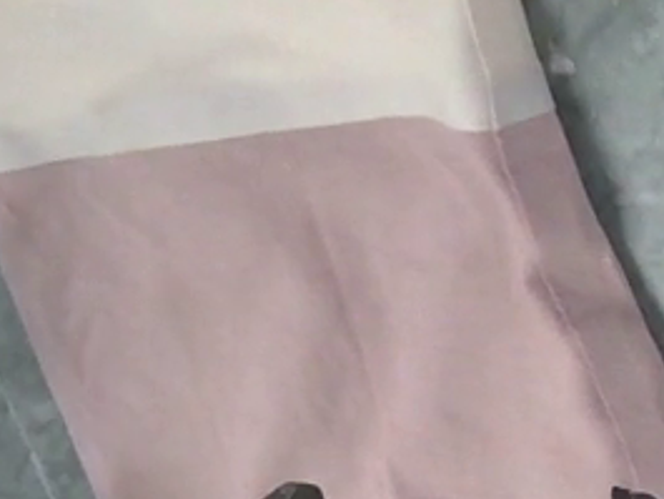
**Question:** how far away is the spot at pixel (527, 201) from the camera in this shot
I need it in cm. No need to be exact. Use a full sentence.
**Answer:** The distance between the lens and the spot at pixel (527, 201) is 21 cm.

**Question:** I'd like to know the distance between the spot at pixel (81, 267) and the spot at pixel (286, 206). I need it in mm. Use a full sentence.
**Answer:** The estimated distance from the spot at pixel (286, 206) to the spot at pixel (81, 267) is 67 mm.

